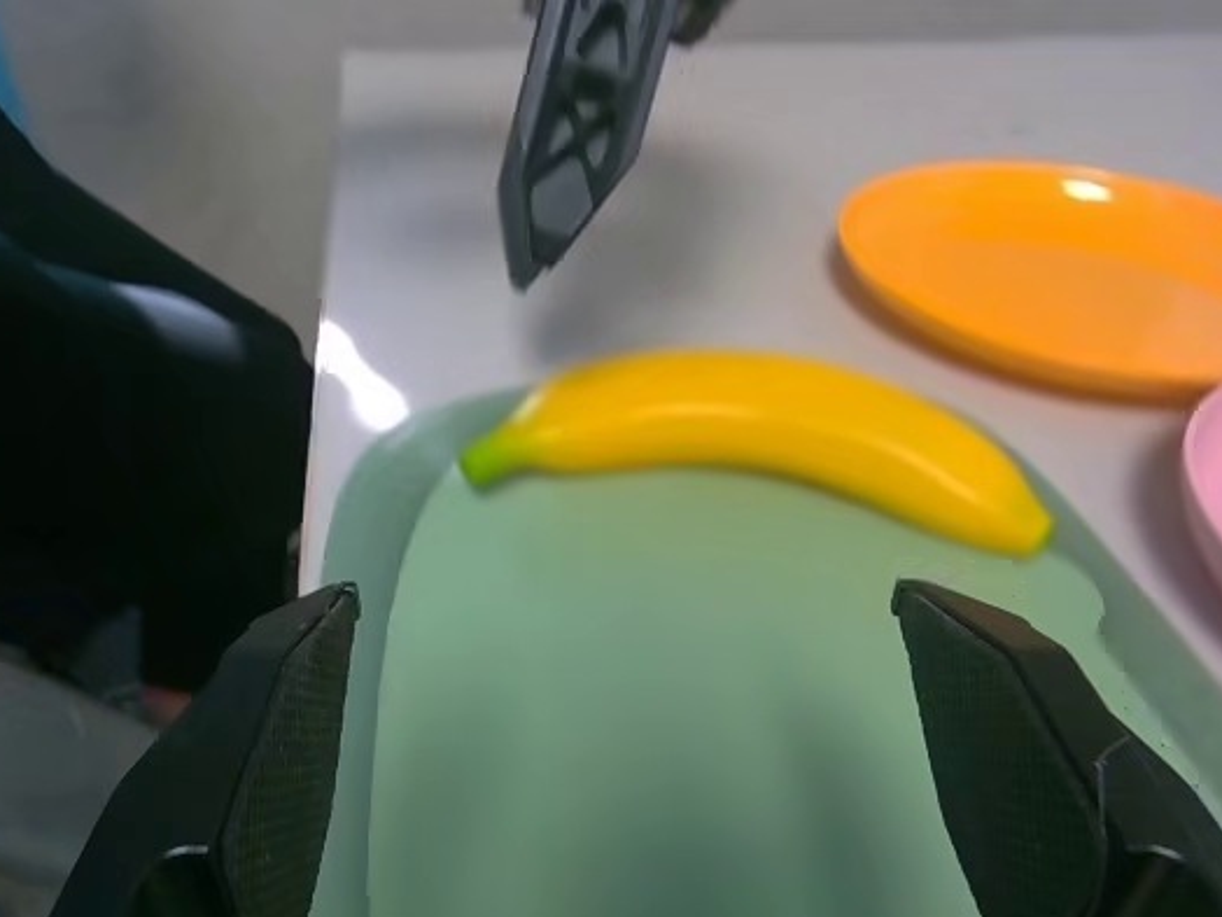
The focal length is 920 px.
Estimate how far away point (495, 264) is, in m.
0.389
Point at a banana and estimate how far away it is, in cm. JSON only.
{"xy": [763, 437], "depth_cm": 26.7}
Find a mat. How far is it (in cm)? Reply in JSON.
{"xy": [684, 771], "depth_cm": 20.2}
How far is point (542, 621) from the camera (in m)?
0.236
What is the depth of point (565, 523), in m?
0.264
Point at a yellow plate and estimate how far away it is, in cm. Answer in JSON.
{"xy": [1064, 269], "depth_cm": 38.2}
